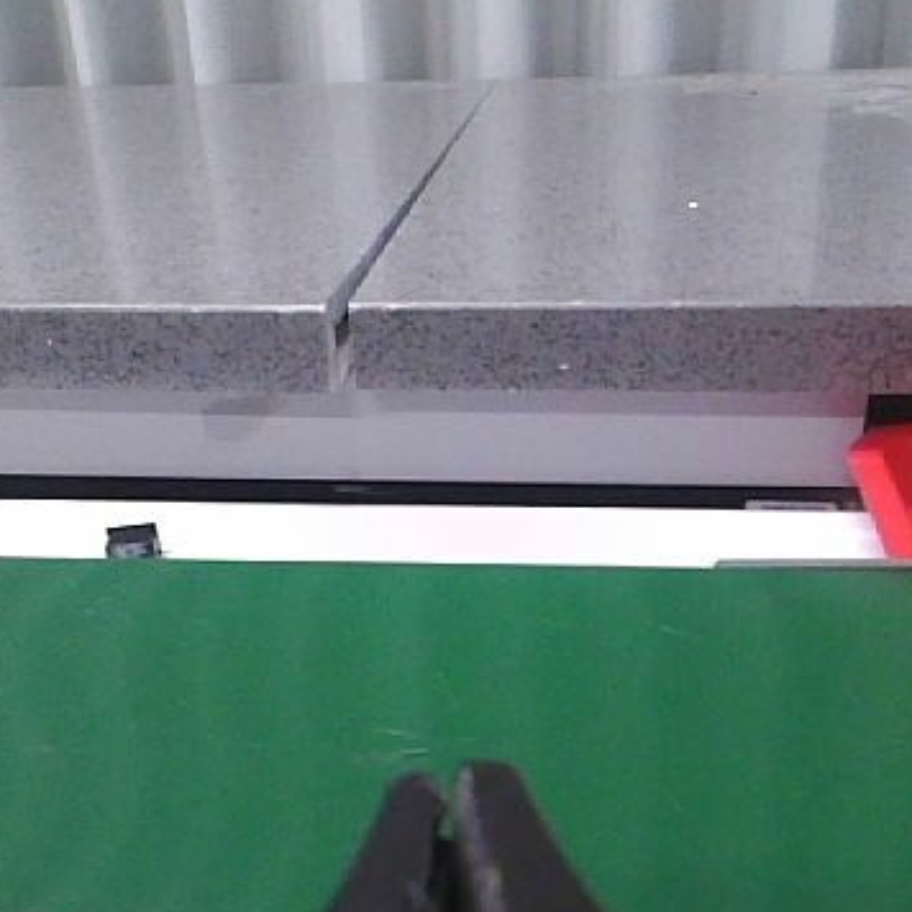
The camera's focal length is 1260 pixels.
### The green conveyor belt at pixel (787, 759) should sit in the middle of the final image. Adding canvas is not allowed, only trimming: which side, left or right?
Left.

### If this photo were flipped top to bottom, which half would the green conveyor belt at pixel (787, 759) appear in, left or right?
Right.

